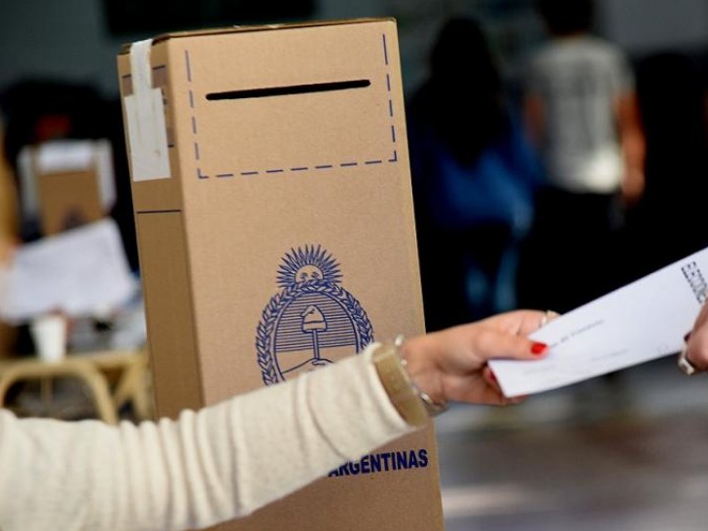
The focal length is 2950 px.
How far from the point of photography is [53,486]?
2321 millimetres

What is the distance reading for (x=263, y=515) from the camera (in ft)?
11.4

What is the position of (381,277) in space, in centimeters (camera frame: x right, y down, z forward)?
(3, 1, 349)

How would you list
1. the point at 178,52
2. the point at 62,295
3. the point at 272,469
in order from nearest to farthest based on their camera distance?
the point at 272,469
the point at 178,52
the point at 62,295

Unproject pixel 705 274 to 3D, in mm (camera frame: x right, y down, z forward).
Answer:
(342, 9, 2873)

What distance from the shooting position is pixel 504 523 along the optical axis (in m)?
7.98

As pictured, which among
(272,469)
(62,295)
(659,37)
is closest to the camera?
(272,469)

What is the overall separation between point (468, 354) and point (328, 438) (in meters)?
0.27

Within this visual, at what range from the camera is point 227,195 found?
3409 millimetres

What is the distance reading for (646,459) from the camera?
29.7 ft

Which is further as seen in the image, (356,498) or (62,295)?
(62,295)

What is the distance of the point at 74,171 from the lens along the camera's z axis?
8.21m

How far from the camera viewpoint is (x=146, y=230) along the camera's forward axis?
12.0 feet

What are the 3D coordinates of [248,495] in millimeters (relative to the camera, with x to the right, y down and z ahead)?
(-87, 189, 2430)

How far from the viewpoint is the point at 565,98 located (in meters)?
11.3

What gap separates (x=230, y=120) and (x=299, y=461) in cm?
103

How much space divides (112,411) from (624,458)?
8.38ft

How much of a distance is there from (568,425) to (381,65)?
23.0 feet

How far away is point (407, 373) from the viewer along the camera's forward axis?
98.7 inches

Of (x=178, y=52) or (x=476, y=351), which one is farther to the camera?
(x=178, y=52)

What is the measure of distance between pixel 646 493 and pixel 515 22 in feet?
28.1

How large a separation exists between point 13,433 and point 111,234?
533cm

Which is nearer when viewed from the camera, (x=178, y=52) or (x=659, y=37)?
(x=178, y=52)
